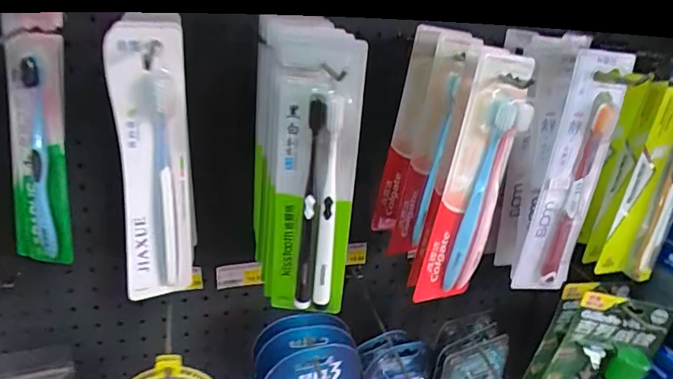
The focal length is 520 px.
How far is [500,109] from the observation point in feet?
1.375

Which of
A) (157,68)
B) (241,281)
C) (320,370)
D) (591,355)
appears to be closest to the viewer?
(157,68)

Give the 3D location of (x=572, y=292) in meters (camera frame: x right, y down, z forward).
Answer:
(0.269, 0.117, 0.591)

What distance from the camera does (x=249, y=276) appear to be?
65.0 centimetres

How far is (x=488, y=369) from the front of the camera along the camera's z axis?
1.870 ft

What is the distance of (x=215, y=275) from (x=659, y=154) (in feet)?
1.641

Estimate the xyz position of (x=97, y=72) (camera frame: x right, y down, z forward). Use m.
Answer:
(-0.197, -0.096, 0.429)

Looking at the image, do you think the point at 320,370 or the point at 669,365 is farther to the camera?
the point at 669,365

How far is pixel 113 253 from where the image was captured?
0.594m

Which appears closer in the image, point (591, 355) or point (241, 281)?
point (591, 355)

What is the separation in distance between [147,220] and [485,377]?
39.0cm

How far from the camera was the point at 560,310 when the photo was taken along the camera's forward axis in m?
0.590

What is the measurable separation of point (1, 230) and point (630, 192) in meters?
0.610

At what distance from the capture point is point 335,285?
460 mm

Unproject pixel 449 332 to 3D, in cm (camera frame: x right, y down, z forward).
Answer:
(12.8, 16.3, 58.9)

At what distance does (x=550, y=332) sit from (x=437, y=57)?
34.9cm

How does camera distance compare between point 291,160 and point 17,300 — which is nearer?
point 291,160

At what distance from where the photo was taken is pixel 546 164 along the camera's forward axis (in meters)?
0.490

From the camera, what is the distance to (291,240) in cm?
45.4

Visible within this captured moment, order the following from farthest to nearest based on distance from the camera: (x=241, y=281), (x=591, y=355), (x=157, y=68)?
(x=241, y=281) → (x=591, y=355) → (x=157, y=68)

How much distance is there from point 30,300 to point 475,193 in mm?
508

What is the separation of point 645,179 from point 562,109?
119 millimetres

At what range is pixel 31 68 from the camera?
0.419 m
